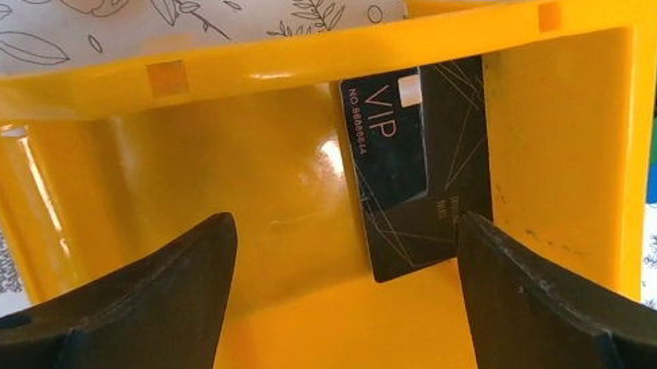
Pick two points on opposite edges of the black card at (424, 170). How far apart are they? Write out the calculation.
True size ≈ 5.4 cm
Endpoints: (357, 182), (487, 159)
Size in pixels = √((487 - 357)² + (182 - 159)²) = 132 px
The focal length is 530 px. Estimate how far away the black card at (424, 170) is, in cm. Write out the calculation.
Depth = focal length · true size / size in pixels = 530 · 5.4 / 132 = 21.7 cm
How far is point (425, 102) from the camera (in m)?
0.199
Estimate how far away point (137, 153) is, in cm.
17.9
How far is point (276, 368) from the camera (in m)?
0.183
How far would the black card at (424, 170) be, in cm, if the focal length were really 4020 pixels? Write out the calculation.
Depth = focal length · true size / size in pixels = 4020 · 5.4 / 132 = 164.5 cm
